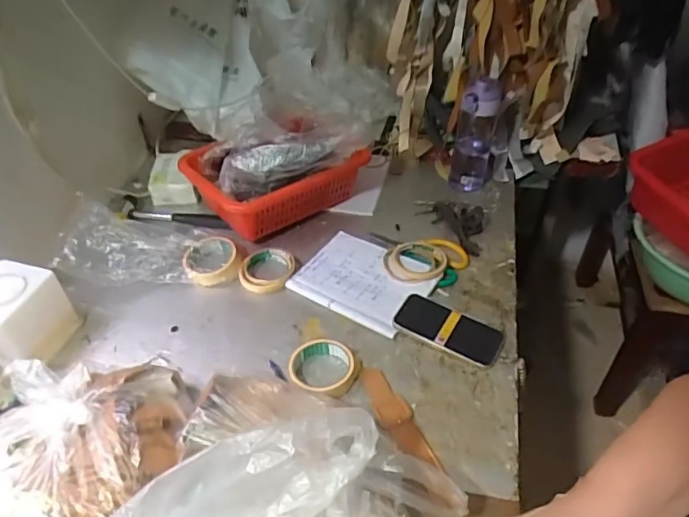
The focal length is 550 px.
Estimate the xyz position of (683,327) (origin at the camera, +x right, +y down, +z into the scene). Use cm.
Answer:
(76.0, 15.6, 123.4)

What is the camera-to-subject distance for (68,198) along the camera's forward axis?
0.95m

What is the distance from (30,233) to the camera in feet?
3.16

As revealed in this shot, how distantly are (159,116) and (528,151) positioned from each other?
2.621 ft

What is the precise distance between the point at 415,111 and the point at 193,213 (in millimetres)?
524

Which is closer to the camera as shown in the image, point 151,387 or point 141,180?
point 151,387

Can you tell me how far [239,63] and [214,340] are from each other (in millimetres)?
605

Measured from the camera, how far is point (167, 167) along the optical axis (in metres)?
1.11

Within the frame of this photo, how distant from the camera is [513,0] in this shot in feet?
3.07

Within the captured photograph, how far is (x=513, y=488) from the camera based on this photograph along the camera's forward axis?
2.131ft

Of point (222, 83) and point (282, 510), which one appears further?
point (222, 83)

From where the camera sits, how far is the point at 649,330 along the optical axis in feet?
4.05

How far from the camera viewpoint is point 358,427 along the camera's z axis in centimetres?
55.7

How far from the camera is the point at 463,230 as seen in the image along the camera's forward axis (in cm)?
97.0

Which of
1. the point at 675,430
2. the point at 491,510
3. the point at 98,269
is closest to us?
the point at 675,430

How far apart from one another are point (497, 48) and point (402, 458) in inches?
29.67

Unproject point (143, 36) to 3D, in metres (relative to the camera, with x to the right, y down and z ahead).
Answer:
(-0.407, -0.449, 1.108)

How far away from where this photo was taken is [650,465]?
307 millimetres

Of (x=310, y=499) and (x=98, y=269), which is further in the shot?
(x=98, y=269)

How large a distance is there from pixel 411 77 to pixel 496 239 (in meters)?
0.40

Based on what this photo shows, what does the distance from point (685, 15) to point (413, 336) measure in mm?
835

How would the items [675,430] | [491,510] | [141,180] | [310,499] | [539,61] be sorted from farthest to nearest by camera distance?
[141,180] → [539,61] → [491,510] → [310,499] → [675,430]

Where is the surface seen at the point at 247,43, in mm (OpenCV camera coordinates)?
(-194, -428, 1099)
